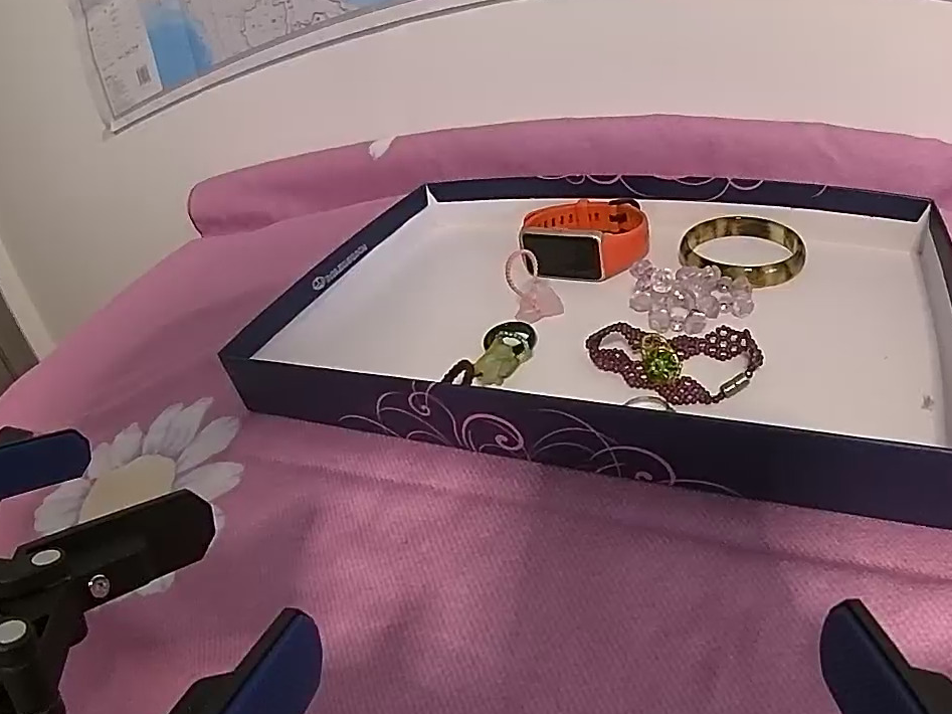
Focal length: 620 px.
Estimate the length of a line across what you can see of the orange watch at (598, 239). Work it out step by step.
True span ≈ 6.2 cm
Edge pixels: (520, 239), (648, 239)
Span in pixels = 648 − 520 = 128 px
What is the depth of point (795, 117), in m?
0.329
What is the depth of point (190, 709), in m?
0.070
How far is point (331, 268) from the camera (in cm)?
29.9
